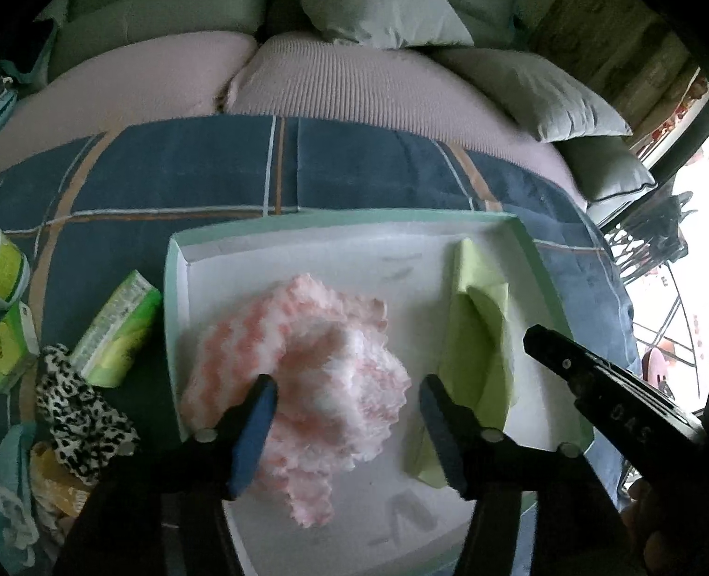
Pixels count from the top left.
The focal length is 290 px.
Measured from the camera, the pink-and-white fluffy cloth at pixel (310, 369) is 5 in away.
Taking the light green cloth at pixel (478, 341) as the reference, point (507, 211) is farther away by 4 in.
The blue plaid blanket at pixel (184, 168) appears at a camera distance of 8 in.
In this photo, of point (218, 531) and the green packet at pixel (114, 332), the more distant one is the green packet at pixel (114, 332).
